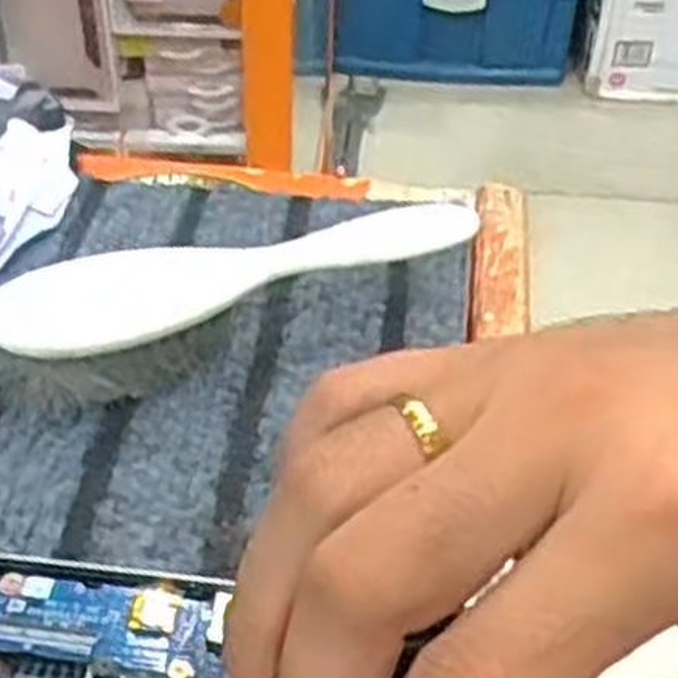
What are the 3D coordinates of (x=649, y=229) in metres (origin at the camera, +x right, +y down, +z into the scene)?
(0.481, -0.168, 1.892)

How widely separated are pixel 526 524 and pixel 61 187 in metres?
0.246

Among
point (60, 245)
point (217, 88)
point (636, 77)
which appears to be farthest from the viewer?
point (636, 77)

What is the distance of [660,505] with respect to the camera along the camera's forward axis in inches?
7.40

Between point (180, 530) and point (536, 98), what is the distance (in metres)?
1.991

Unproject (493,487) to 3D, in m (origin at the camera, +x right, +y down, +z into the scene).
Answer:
(0.025, 0.024, 0.195)

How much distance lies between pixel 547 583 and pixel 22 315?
0.174 m

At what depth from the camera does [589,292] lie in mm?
1888

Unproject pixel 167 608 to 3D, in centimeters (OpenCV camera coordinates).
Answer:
(-3.7, 5.8, 25.1)

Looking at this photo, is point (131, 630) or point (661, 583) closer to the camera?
point (661, 583)

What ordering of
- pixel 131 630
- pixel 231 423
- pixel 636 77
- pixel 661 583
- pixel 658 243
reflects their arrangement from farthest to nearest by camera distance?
pixel 636 77 → pixel 658 243 → pixel 231 423 → pixel 131 630 → pixel 661 583

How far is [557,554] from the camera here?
0.192 metres

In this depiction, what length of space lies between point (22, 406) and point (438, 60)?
6.414ft

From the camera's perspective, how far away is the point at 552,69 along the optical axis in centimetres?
217.1

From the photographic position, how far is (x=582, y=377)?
0.685 feet

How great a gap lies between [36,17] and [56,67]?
42 mm

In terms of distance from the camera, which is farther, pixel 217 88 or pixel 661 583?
pixel 217 88

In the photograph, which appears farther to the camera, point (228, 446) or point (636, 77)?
point (636, 77)

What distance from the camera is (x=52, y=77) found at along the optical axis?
0.931 m

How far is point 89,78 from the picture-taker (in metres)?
0.922

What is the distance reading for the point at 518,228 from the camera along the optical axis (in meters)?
0.397

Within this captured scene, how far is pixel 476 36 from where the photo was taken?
215.1 centimetres

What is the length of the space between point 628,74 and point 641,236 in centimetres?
40.1
